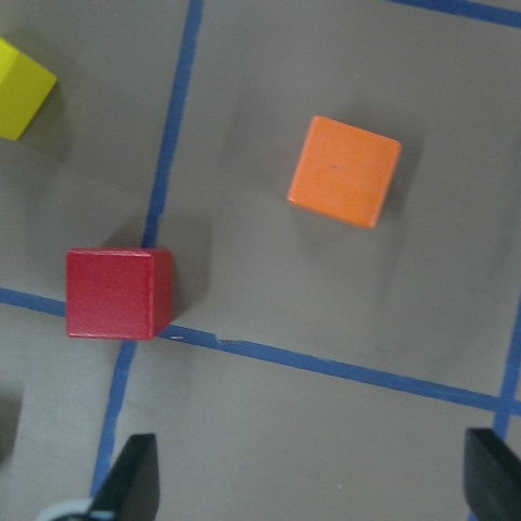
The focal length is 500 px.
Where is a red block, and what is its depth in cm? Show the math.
Location: (117, 288)
Endpoints: (119, 249), (119, 338)
Size in pixels = 338 - 249 = 89 px
Actual size ≈ 4.9 cm
Depth = focal length × actual size / size in pixels = 500 × 4.9 / 89 = 27.5 cm
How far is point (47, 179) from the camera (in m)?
0.327
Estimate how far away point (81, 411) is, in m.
0.334
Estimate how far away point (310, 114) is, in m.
0.319
